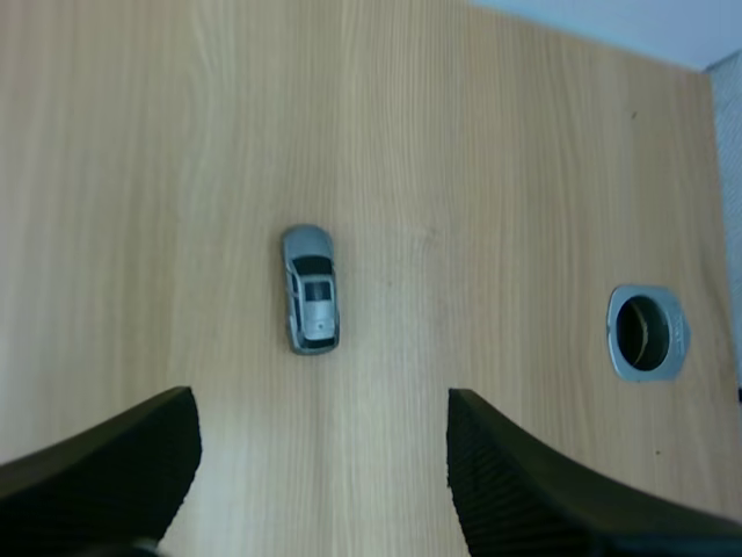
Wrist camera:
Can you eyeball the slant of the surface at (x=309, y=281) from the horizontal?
9°
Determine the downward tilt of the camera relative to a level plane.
69°
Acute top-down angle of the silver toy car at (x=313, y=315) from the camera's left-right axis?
86°
